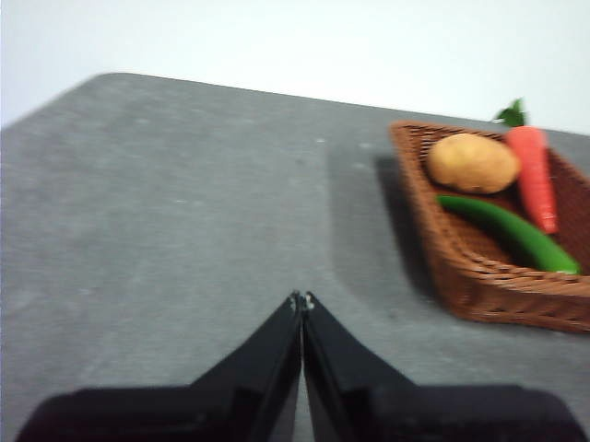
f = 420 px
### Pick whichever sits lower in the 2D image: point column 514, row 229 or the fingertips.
The fingertips

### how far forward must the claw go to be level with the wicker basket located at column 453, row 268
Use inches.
5.1 in

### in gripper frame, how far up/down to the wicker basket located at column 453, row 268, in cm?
5.2 cm down

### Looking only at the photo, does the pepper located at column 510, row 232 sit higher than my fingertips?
Yes

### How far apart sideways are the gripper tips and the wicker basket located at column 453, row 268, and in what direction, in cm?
9.8 cm to the right

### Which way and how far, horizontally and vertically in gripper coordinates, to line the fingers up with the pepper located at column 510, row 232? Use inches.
7.1 in to the right / 2.5 in down

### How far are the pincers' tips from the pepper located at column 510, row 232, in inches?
11.5 in

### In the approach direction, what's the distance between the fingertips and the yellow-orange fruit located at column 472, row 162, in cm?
31.5 cm

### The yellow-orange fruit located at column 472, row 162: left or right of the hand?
Right

